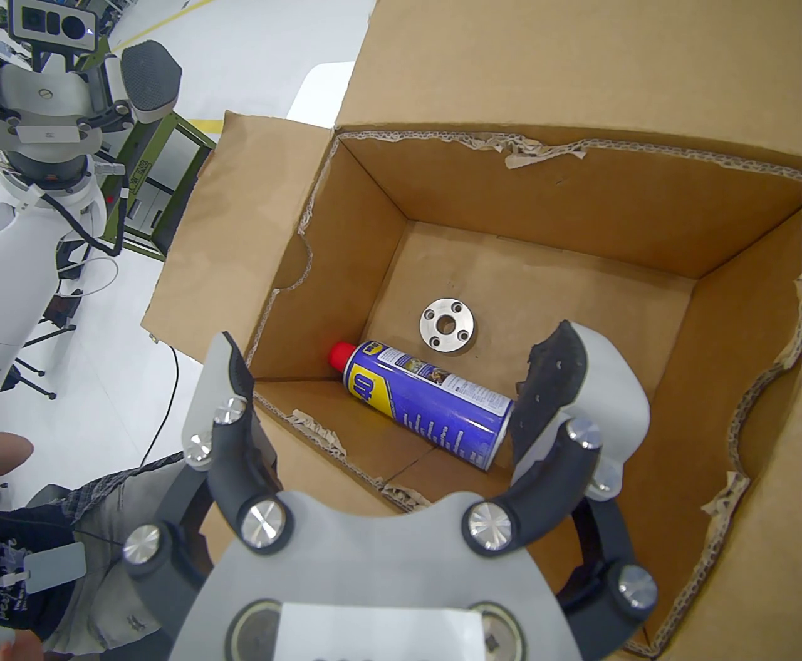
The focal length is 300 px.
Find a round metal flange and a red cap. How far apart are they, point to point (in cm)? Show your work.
Round metal flange: pixel (447, 327), depth ≈ 32.1 cm
Red cap: pixel (341, 355), depth ≈ 33.2 cm
Gap across the image ≈ 12.0 cm
Depth gap = 33.2 - 32.1 = 1.1 cm
Straight-line distance = √(gap across the image² + depth gap²) = √(12.0² + 1.1²) = 12.1 cm
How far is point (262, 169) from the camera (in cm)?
25.8
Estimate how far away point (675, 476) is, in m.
0.158
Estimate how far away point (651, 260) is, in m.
0.235
